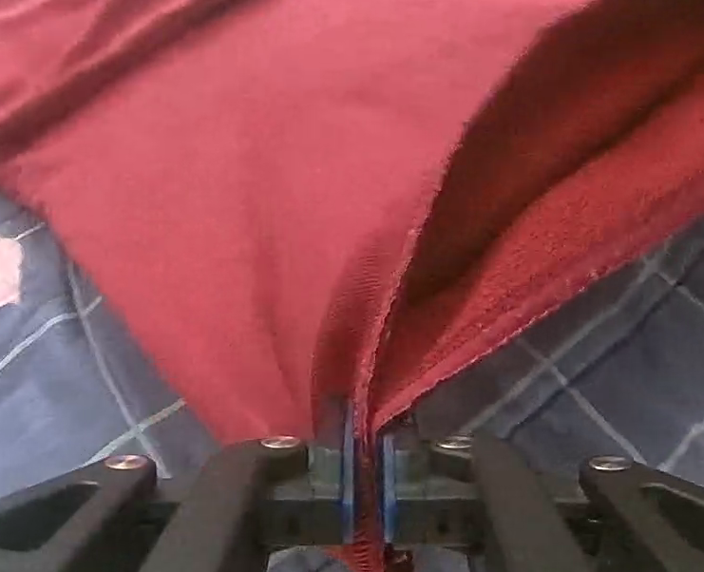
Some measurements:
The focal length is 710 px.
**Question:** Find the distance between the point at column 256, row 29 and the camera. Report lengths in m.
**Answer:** About 0.372m.

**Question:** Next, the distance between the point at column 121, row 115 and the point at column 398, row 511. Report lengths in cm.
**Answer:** Around 30.4cm.

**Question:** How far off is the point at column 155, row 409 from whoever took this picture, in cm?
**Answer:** I'd say 26.8cm.

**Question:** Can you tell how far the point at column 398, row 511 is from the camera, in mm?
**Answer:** Somewhere near 104mm.

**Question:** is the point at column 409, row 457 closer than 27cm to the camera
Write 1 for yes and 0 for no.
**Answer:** 1

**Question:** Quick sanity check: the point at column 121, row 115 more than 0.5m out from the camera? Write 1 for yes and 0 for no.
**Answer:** 0

